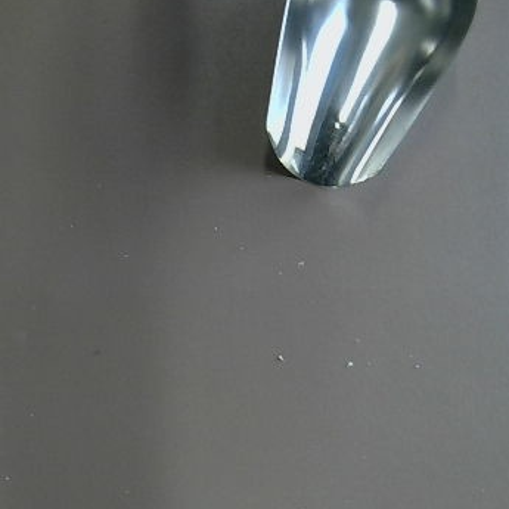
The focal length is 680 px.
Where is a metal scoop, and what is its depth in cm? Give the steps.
Location: (371, 34)
Edge pixels: (278, 54), (433, 83)
Apparent span = √((433 - 278)² + (83 - 54)²) = 158 px
Physical span ≈ 8.4 cm
Depth = focal length · physical span / apparent span = 680 · 8.4 / 158 = 36.2 cm
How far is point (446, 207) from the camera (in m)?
0.39
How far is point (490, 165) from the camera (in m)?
0.39
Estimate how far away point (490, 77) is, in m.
0.39
